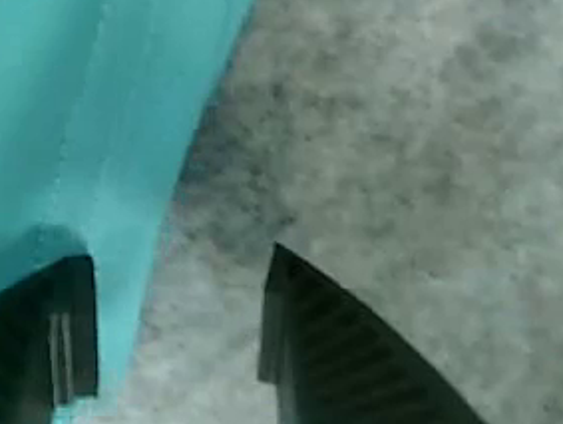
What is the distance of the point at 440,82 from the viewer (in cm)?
12.4

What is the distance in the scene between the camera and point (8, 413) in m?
0.098

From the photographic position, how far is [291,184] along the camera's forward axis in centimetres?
12.7

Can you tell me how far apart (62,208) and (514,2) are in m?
0.064

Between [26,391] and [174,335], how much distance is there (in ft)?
0.120

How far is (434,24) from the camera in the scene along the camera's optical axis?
119 millimetres

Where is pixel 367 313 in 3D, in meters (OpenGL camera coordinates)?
(0.010, -0.013, -0.117)

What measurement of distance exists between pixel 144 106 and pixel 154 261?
0.026 m

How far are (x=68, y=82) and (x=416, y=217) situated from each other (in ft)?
0.186

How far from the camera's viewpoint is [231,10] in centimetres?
11.0

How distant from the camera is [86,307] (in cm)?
11.8

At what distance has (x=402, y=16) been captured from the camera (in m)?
0.117

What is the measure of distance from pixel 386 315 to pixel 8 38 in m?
0.075

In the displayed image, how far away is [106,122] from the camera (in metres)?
0.111

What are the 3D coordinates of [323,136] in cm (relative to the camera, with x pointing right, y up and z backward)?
(0.6, 1.0, -12.4)

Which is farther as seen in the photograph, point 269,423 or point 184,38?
point 269,423

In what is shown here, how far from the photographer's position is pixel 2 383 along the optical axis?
0.102 metres

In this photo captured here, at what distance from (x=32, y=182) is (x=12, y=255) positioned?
0.039 ft

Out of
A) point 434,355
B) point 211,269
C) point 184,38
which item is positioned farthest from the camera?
point 434,355

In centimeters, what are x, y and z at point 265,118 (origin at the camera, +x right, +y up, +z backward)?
(-0.2, 1.2, -12.0)

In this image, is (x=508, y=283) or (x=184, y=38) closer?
(x=184, y=38)

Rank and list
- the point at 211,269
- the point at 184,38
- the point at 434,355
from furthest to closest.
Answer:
the point at 434,355 > the point at 211,269 > the point at 184,38
